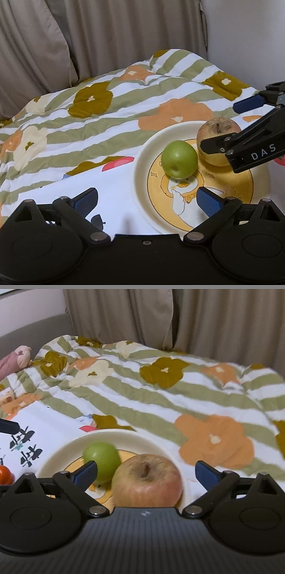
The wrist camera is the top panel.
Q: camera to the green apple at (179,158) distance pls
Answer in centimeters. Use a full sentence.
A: The green apple at (179,158) appears at a camera distance of 20.7 centimeters.
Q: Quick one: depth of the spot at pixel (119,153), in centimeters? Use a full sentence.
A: The spot at pixel (119,153) appears at a camera distance of 55.2 centimeters.
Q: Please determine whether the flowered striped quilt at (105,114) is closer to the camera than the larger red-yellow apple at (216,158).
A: nope
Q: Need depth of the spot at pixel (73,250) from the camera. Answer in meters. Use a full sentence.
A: The spot at pixel (73,250) sits 0.048 meters from the camera.
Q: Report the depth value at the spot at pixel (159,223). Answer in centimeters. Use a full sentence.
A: The range from the camera to the spot at pixel (159,223) is 17.1 centimeters.
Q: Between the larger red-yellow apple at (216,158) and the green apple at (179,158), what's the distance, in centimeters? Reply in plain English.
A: Straight-line distance, the larger red-yellow apple at (216,158) to the green apple at (179,158): 5.3 centimeters.
